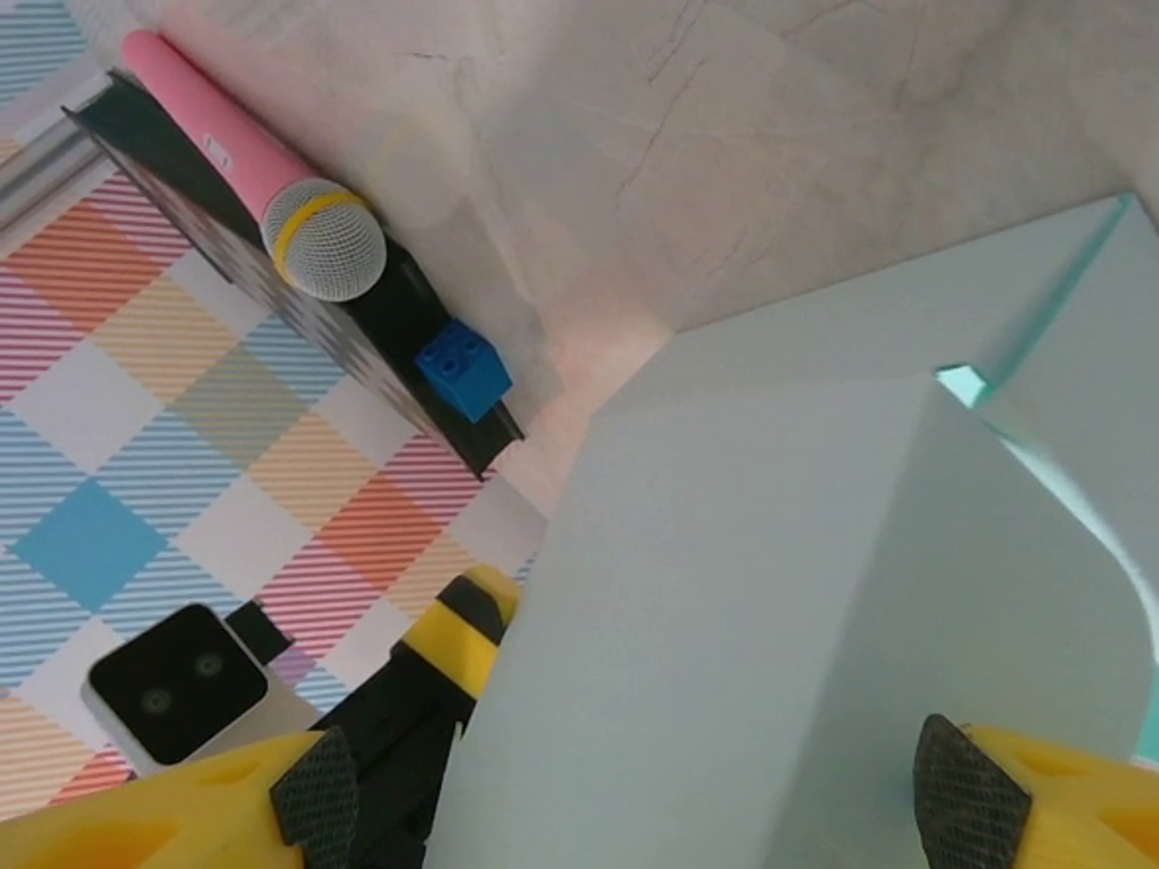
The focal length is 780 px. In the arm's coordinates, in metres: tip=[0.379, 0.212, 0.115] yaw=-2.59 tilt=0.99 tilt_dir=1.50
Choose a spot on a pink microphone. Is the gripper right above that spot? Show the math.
Pink microphone: pixel (322, 235)
Where the gripper would land: (897, 449)
Gap right in the picture ≈ -0.252 m
Gap up in the picture ≈ -0.183 m (measured in the arm's xy plane; from this camera angle, the point appears above the landing spot)
Picture right, in the arm's axes = (cos(yaw), sin(yaw)) = (cos(-2.59), sin(-2.59)) = (-0.852, -0.524)
Picture up, in the arm's axes = (-sin(yaw), cos(yaw)) = (0.524, -0.852)
Move = gap right · picture right + gap up · picture up = -0.252 · (-0.852, -0.524) + (-0.183) · (0.524, -0.852) = (0.119, 0.288) m
Goal = tip + move = (0.379, 0.212) + (0.119, 0.288) = (0.498, 0.500) m
Length of the move = √(0.119² + 0.288²) = 0.312 m
Lined up (within 0.02 m)? 0.312 ≥ 0.02, so no
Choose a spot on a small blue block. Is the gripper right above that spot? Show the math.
Small blue block: pixel (458, 363)
Where the gripper would land: (897, 449)
Gap right in the picture ≈ -0.199 m
Gap up in the picture ≈ -0.255 m (measured in the arm's xy plane; from this camera angle, the point appears above the landing spot)
Picture right, in the arm's axes = (cos(yaw), sin(yaw)) = (cos(-2.59), sin(-2.59)) = (-0.852, -0.524)
Picture up, in the arm's axes = (-sin(yaw), cos(yaw)) = (0.524, -0.852)
Move = gap right · picture right + gap up · picture up = -0.199 · (-0.852, -0.524) + (-0.255) · (0.524, -0.852) = (0.036, 0.322) m
Goal = tip + move = (0.379, 0.212) + (0.036, 0.322) = (0.415, 0.534) m
Length of the move = √(0.036² + 0.322²) = 0.324 m
Lined up (within 0.02 m)? 0.324 ≥ 0.02, so no
